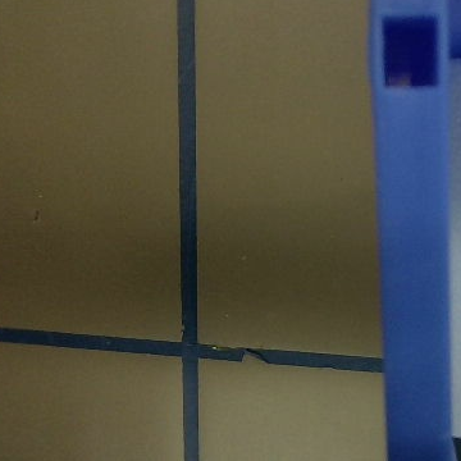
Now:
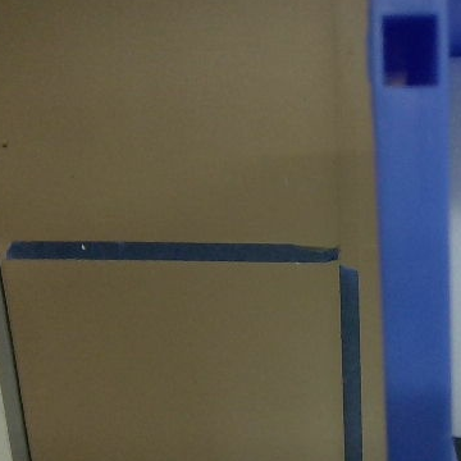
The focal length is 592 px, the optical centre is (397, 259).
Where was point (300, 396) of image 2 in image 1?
[138, 95]
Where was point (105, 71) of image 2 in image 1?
out of view
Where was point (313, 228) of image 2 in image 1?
out of view
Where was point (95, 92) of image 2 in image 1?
out of view
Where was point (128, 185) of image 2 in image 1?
out of view
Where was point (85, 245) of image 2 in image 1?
out of view
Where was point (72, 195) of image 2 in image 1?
out of view
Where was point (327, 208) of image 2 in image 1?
out of view
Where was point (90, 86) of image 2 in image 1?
out of view
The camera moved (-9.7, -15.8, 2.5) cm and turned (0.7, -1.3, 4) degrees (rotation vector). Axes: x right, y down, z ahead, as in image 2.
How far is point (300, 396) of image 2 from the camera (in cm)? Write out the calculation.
Same point in image 1: (138, 95)
Lens distortion: small
Without the rotation = (138, 95) rotated by (-0.7, 1.3, -4) degrees = (144, 122)
Disparity in y = 122 - 396 = -274 px
Pixels from centre = 122 - 259 = -137 px
Depth = (focal length * move down - pixels from centre * move ahead) / disparity = (592 * (-15.8) - (-137) * 2.5) / (-274) = (-9353.6 - (-342.5)) / (-274) = -9011.1 / (-274) = 32.9 cm
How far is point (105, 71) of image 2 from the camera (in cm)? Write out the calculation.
Same point in image 1: out of view, so can't triangulate
Depth by eye ~ 29.7 cm
